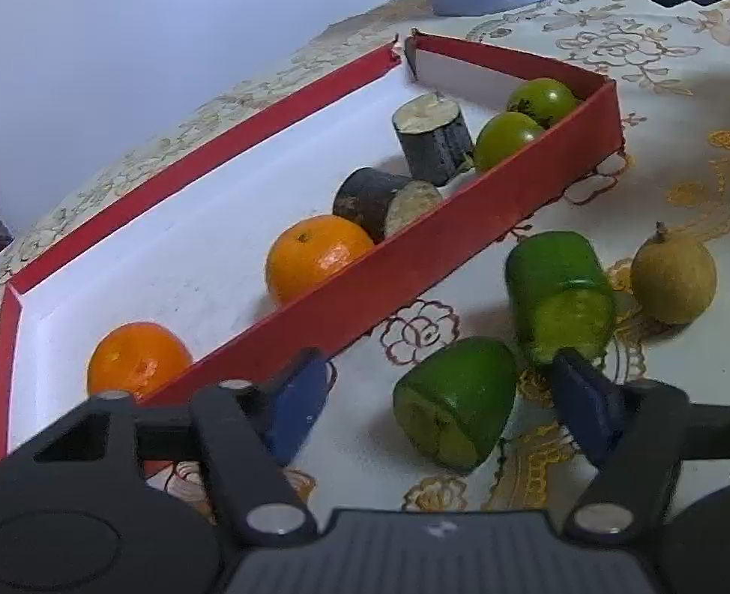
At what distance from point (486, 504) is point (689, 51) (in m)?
0.32

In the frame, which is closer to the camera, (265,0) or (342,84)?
(342,84)

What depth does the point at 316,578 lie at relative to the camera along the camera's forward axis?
56 millimetres

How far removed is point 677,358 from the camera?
15.3cm

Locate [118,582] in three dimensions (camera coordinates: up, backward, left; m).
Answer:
(-0.032, -0.052, 0.028)

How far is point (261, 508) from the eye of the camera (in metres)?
0.07

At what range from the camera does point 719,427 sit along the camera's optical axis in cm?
8.1

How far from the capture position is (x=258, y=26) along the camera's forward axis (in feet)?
3.21

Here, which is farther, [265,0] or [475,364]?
[265,0]

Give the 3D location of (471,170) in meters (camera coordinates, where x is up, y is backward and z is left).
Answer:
(0.063, -0.271, -0.052)

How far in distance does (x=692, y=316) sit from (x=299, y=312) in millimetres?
129

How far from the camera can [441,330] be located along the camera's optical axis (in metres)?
0.20

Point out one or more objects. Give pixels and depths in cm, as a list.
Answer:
- small brown round fruit (673,276): 15.1 cm
- red tray (495,190): 20.7 cm

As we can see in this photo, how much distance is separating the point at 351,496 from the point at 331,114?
0.880 feet

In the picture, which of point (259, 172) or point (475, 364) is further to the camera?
point (259, 172)

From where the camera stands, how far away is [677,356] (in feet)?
0.50

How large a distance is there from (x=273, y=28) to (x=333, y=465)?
1006 millimetres

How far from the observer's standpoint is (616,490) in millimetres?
66
